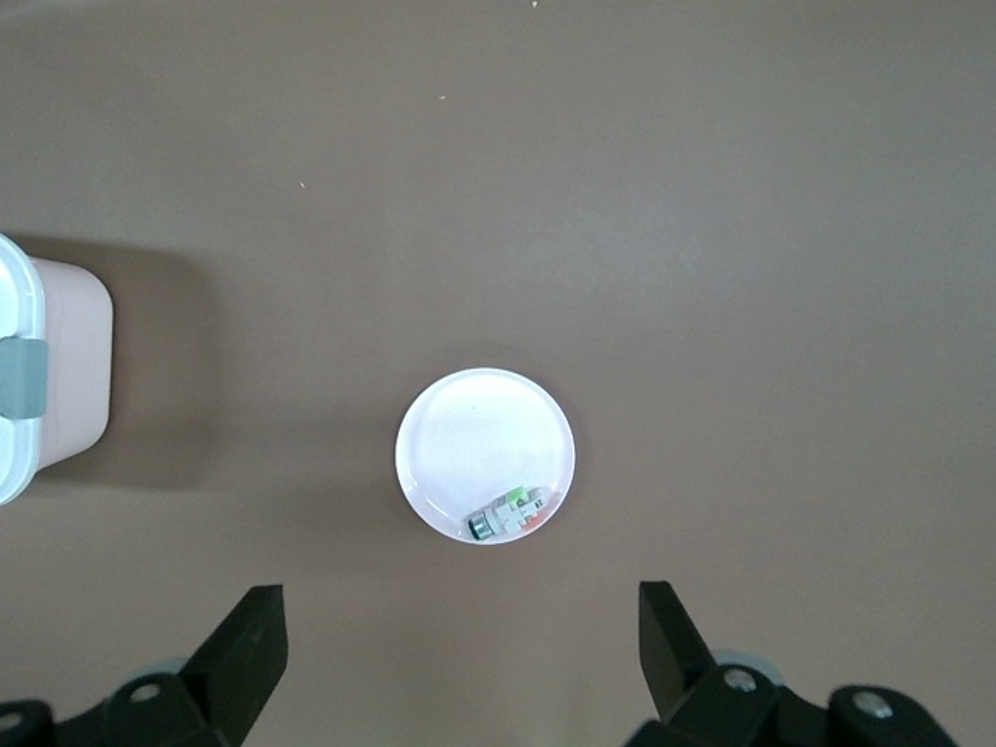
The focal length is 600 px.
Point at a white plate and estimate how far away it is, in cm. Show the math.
Position in the image: (483, 434)
Opposite edges: (396, 456), (573, 456)
Size in pixels = 573 - 396 = 177 px
Actual size ≈ 18.4 cm
Distance from the camera = focal length × actual size / size in pixels = 600 × 18.4 / 177 = 62.4 cm
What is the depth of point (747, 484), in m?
0.633
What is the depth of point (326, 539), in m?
0.646
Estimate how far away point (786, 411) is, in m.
0.625
